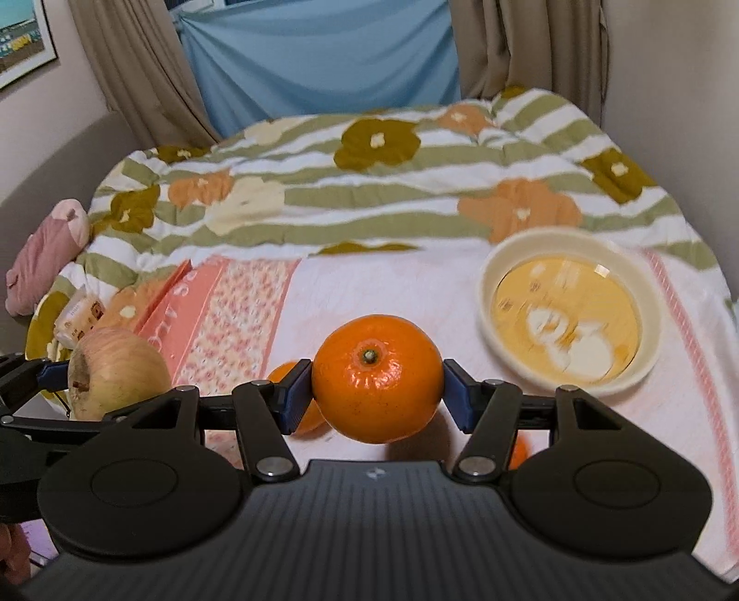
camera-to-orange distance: 11.6 cm
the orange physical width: 5.0 cm
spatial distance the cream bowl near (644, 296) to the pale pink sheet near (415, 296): 25.1 cm
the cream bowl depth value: 27.5 cm
